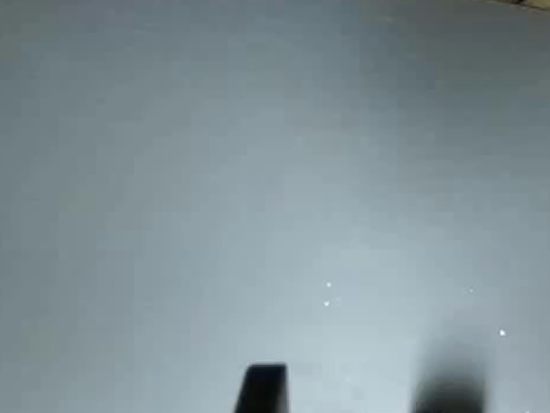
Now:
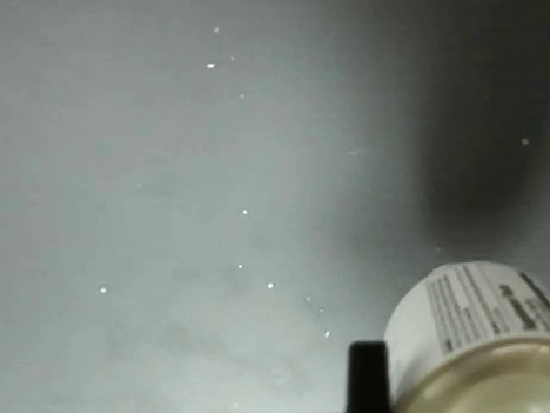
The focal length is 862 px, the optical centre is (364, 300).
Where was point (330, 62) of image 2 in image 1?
[393, 298]
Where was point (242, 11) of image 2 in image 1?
[344, 275]
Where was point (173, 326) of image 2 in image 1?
out of view
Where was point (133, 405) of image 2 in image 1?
out of view
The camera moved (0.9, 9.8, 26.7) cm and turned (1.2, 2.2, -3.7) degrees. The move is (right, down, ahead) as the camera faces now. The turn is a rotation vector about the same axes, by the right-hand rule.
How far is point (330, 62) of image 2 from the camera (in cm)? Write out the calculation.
Match in image 1: (393, 298)
Lens distortion: small
Without the rotation = (393, 298) rotated by (-1.2, -2.2, 3.7) degrees = (359, 317)
Parallax in y = 317 - 62 = 255 px
Pixels from centre = 317 - 300 = 17 px
Depth = (focal length × move down - pixels from centre × move ahead) / parallax = (862 × 9.8 - 17 × 26.7) / 255 = (8447.6 - 453.9) / 255 = 7993.7 / 255 = 31.3 cm
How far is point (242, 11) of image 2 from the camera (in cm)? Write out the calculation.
Match in image 1: (344, 275)
Lens distortion: small
Without the rotation = (344, 275) rotated by (-1.2, -2.2, 3.7) degrees = (312, 291)
Parallax in y = 291 - 11 = 280 px
Pixels from centre = 291 - 300 = -9 px
Depth = (focal length × move down - pixels from centre × move ahead) / parallax = (862 × 9.8 - (-9) × 26.7) / 280 = (8447.6 - (-240.3)) / 280 = 8687.9 / 280 = 31.0 cm
